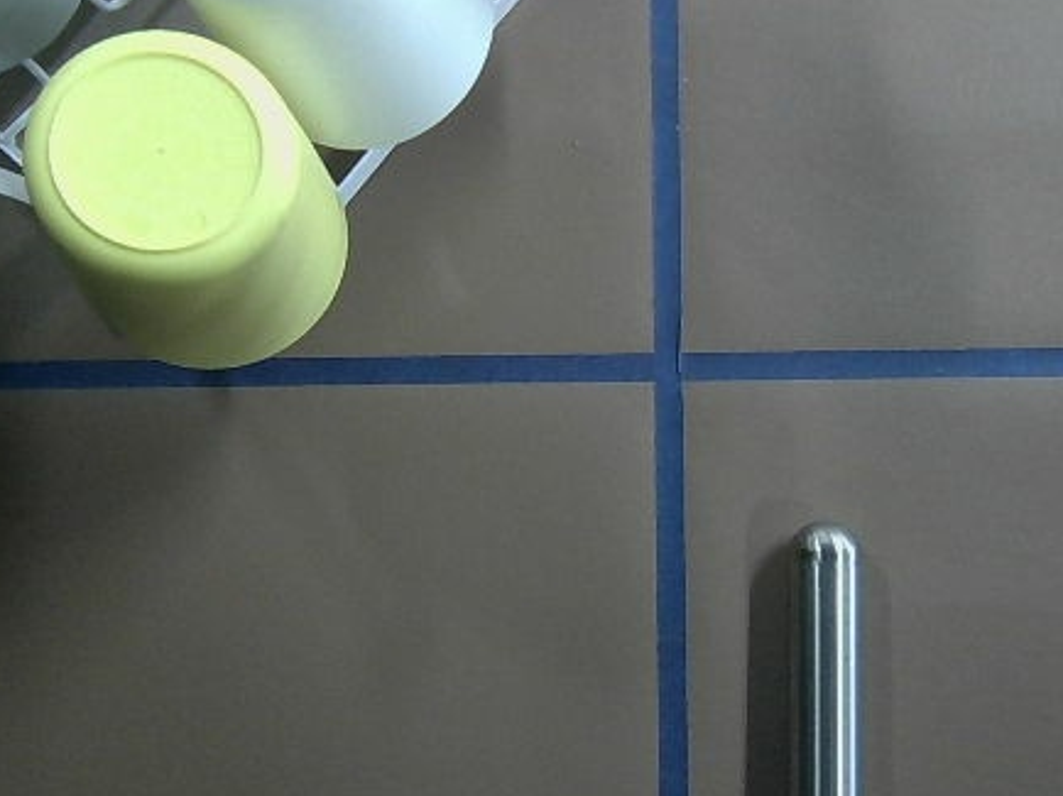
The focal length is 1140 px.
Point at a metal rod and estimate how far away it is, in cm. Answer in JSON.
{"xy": [829, 765], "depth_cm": 36.8}
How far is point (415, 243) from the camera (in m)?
0.397
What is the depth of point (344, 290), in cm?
39.7
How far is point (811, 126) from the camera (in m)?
0.394
